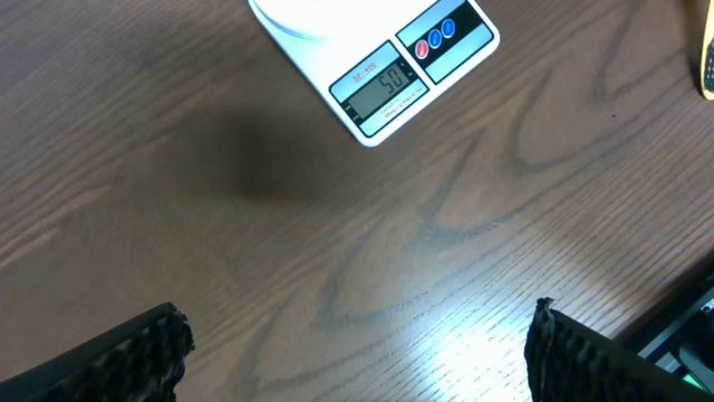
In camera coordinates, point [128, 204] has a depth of 324 mm.
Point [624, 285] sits 296 mm from the camera.
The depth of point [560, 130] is 312 mm.
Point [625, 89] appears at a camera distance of 312 mm.
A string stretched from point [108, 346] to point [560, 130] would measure 340 mm.
